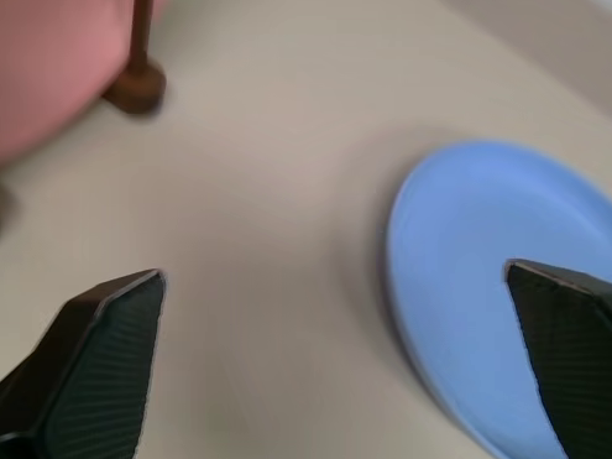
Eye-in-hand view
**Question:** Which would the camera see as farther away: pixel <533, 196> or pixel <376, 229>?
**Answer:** I'd go with pixel <533, 196>.

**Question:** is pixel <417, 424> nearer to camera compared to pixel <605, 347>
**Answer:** no

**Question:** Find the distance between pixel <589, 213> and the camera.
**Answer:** Roughly 12.1 in.

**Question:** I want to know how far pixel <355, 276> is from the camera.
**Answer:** Somewhere near 9.0 in.

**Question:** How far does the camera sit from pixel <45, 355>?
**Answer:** The camera is 2.5 in from pixel <45, 355>.

